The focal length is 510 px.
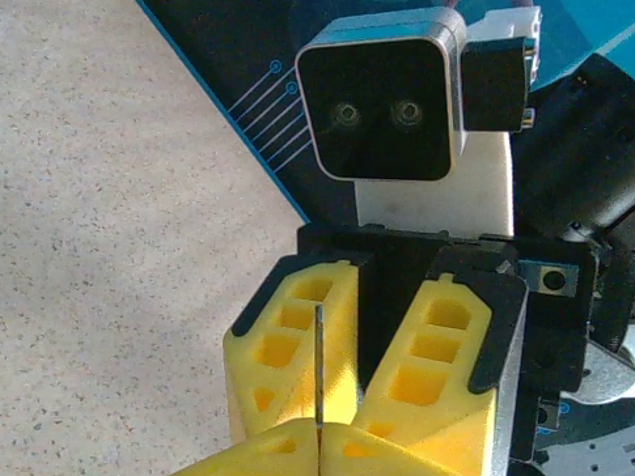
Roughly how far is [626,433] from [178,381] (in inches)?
13.70

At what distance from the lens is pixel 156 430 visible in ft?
1.062

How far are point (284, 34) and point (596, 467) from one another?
2.021 ft

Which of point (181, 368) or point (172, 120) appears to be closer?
point (181, 368)

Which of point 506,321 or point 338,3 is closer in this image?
point 506,321

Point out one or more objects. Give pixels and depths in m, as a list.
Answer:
- key [321, 370]: 0.116 m

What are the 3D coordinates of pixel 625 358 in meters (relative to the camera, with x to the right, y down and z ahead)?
(0.144, 0.057, 0.235)

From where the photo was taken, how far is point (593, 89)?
196mm

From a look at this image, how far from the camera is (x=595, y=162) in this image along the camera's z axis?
0.195 meters

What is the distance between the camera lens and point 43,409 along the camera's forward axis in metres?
0.275

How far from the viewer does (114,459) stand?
28.9 cm

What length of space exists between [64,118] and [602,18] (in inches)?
23.10

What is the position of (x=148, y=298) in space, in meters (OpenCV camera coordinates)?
(-0.131, 0.047, 0.390)

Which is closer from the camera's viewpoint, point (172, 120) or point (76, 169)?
point (76, 169)

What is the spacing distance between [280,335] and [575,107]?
15.1 cm

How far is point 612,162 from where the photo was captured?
0.633 ft

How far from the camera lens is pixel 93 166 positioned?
1.420 ft

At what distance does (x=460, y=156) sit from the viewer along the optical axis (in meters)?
0.159
